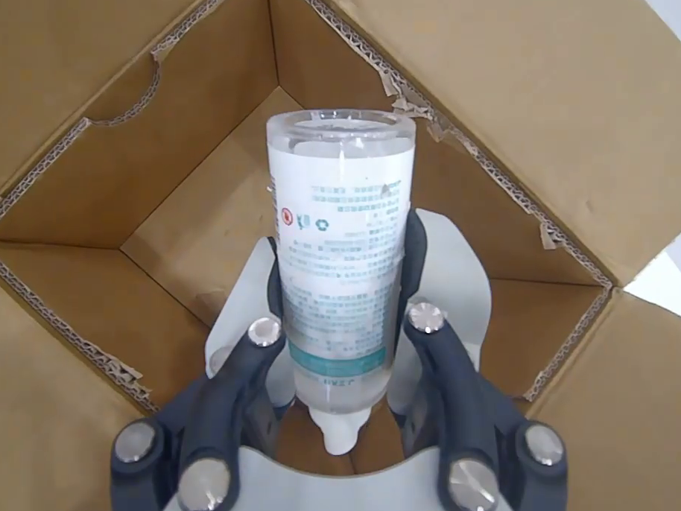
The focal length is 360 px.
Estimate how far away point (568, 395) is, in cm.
21.0
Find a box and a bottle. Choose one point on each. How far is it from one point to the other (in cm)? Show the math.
Box: at (99, 36), depth ~ 17.2 cm
Bottle: at (340, 167), depth ~ 8.9 cm
Offset in the image plane ~ 14.8 cm
Depth offset = 17.2 - 8.9 = 8.3 cm
Straight-line distance = sqrt(offset in the image plane**2 + depth offset**2) = sqrt(14.8**2 + 8.3**2) = 17.0 cm
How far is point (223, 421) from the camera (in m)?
0.067
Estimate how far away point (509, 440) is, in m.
0.071
